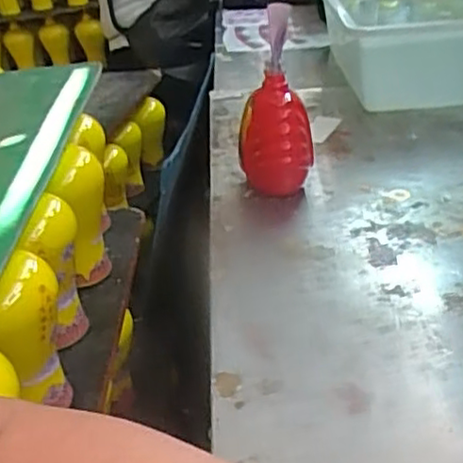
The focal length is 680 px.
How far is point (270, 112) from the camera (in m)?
0.81
